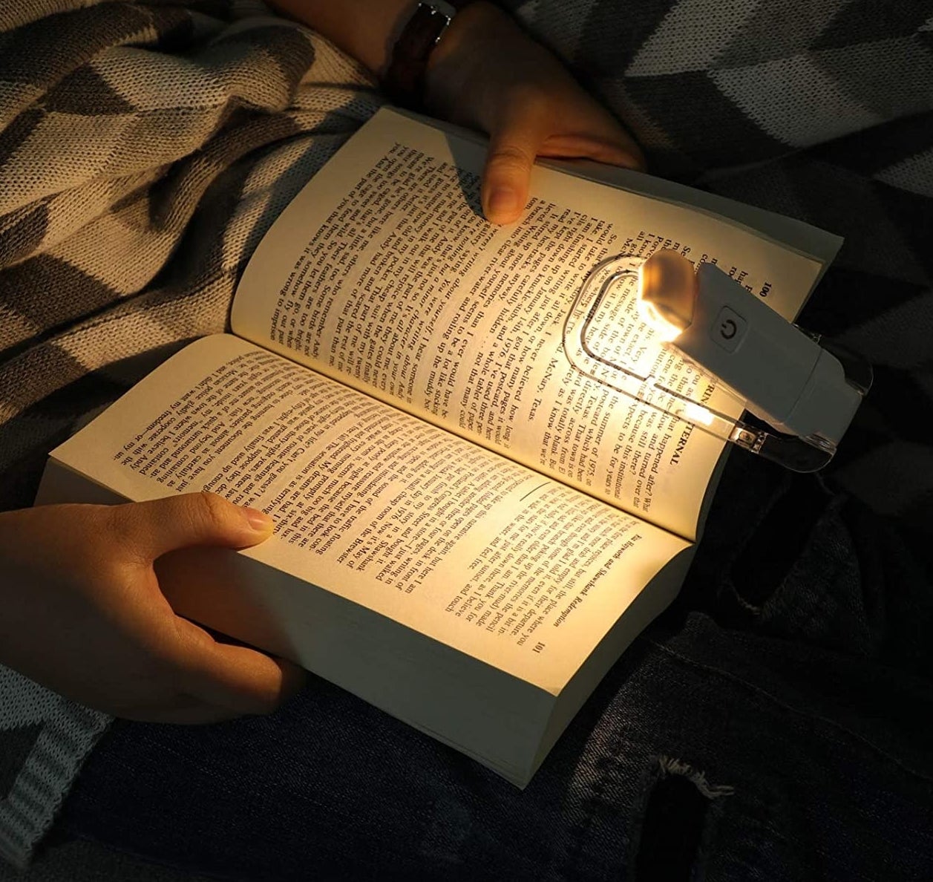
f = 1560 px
* **grip width for the clip-on book light at pixel x=715, y=356:** 40 mm
* **farthest of the white plastic housing at pixel x=751, y=348 and the open book at pixel x=435, y=439:** the open book
* **the white plastic housing at pixel x=751, y=348 width, estimated:** 24 mm
